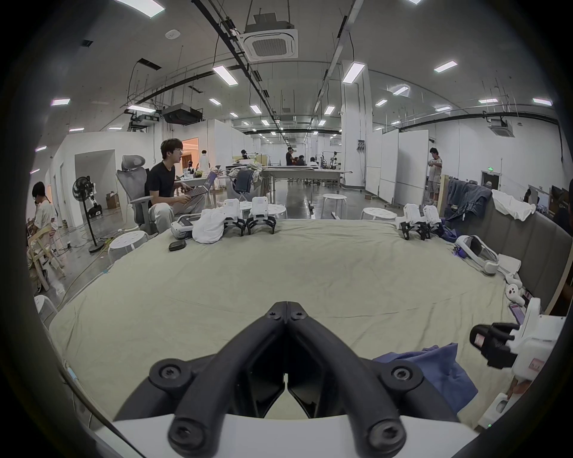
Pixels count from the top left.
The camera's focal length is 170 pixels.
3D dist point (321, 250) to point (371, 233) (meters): 0.35
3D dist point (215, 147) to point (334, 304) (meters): 7.13
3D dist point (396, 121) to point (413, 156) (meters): 4.94
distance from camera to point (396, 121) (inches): 218
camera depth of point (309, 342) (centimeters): 7
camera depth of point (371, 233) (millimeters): 838
